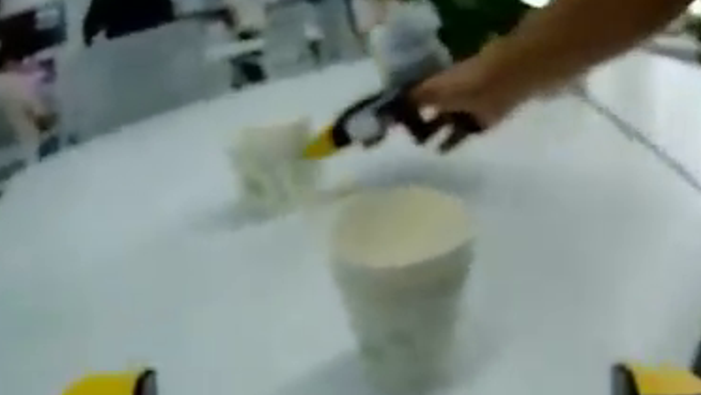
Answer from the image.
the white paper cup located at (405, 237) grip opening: 5.8 centimeters
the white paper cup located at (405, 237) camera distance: 18.4 centimeters
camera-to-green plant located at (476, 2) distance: 70.3 centimeters
